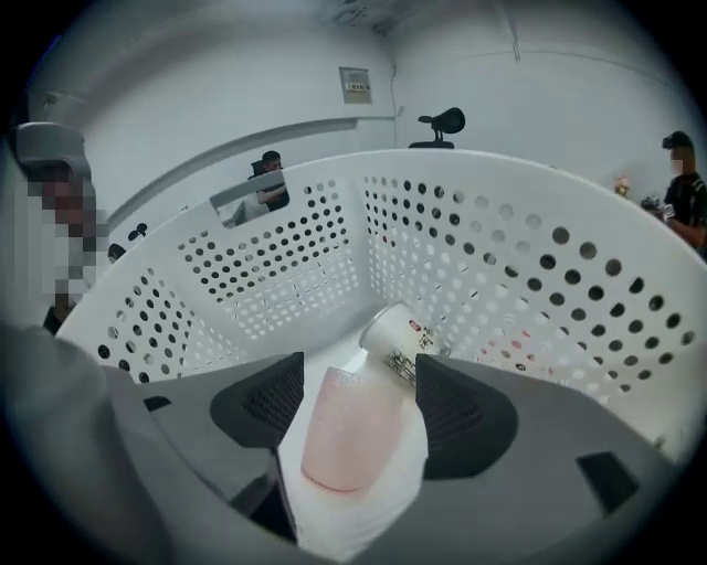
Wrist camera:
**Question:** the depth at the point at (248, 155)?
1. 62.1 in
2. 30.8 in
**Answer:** 1

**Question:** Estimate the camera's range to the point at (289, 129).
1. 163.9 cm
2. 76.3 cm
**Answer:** 1

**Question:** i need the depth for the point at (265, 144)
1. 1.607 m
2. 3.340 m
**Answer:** 1

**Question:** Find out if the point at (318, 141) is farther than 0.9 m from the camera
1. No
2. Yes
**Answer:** 2

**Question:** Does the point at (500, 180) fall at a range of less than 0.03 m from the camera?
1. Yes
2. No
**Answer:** 2

